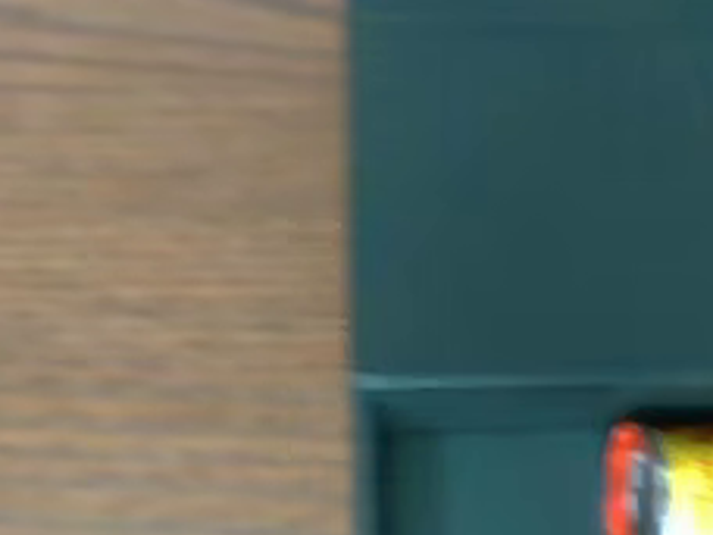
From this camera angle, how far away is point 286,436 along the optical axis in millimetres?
376

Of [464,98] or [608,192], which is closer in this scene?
[608,192]

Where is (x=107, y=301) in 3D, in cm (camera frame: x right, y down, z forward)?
(-9.0, 1.3, 39.1)

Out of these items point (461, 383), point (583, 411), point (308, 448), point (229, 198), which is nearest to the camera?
point (461, 383)

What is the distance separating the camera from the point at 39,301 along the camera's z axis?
39.1 centimetres

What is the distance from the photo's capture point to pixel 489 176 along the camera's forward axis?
0.356 m

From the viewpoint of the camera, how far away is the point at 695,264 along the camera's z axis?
0.328 m

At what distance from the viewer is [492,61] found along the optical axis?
1.309 ft

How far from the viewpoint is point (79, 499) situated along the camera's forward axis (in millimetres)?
371

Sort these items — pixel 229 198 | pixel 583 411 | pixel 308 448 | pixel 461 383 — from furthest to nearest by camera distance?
1. pixel 229 198
2. pixel 308 448
3. pixel 583 411
4. pixel 461 383

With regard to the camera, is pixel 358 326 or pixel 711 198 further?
pixel 711 198

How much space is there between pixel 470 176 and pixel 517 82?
2.23 inches

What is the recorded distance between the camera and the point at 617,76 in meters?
0.393

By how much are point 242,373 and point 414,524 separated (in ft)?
0.276

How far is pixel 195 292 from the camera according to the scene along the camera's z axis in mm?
391

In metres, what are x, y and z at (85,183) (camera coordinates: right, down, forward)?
(-0.100, -0.031, 0.403)

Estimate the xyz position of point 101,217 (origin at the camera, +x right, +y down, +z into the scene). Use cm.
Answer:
(-9.4, -1.8, 40.0)

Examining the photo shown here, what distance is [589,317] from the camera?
0.313 m

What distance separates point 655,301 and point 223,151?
7.06 inches

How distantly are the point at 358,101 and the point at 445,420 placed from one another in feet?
0.403

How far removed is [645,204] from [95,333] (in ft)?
0.671

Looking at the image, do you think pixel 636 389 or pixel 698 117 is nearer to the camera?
pixel 636 389
